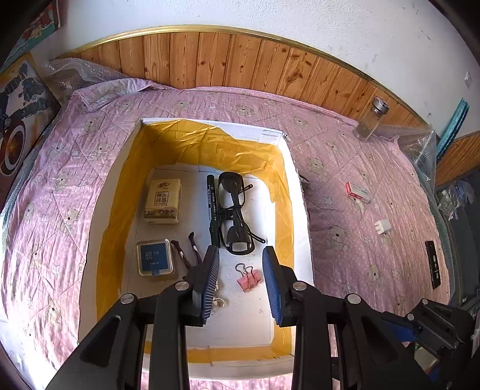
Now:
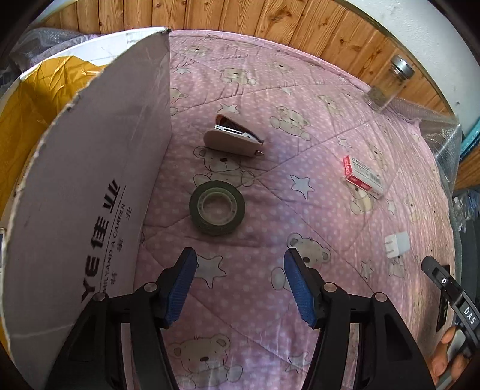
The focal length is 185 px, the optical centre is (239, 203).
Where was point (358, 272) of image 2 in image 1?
[362, 240]
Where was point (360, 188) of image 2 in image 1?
[356, 198]
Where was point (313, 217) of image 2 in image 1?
[336, 215]
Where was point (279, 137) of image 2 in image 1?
[313, 177]
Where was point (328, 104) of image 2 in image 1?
[332, 148]
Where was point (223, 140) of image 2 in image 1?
hidden
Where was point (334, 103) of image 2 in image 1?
[336, 146]
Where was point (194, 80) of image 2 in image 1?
hidden
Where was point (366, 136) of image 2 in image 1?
[357, 165]
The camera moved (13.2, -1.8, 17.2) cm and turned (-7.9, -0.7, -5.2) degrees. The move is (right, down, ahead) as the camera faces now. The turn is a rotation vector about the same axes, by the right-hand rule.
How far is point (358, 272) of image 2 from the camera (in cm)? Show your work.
Same point in image 1: (362, 240)
Lens distortion: too large to triangulate
Depth: about 16.6 cm
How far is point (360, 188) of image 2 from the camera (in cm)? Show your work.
Same point in image 1: (356, 198)
Lens distortion: too large to triangulate
Depth: about 21.1 cm
